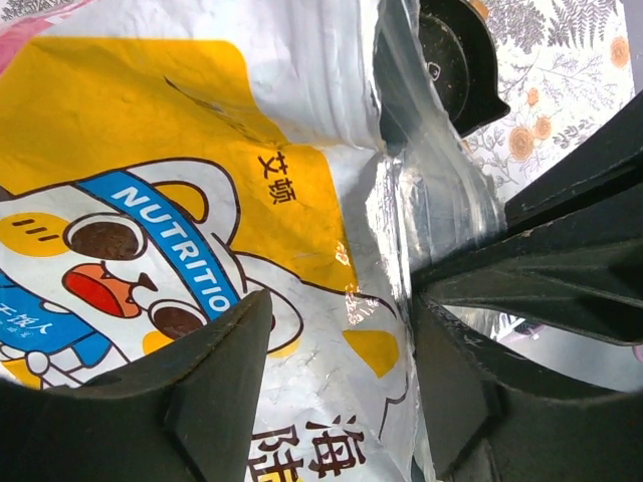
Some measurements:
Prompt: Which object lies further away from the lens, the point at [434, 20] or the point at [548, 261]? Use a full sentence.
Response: Of the pair the point at [434, 20] and the point at [548, 261], the one farther out is the point at [434, 20].

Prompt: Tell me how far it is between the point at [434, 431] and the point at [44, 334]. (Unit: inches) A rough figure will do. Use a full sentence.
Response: Going straight from the point at [434, 431] to the point at [44, 334] covers 7 inches.

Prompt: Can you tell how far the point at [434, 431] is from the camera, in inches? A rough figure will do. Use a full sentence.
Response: The distance from the camera to the point at [434, 431] is 4 inches.

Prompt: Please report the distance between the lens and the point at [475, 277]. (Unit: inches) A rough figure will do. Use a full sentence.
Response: In this image, the depth of the point at [475, 277] is roughly 5 inches.

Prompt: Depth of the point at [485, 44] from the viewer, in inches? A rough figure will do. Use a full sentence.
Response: The camera's distance to the point at [485, 44] comes out to 16 inches.

